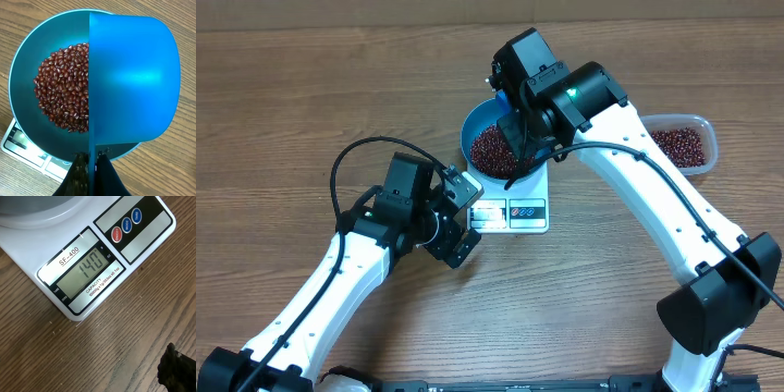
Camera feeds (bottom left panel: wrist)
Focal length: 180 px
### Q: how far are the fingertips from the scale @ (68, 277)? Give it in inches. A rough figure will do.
3

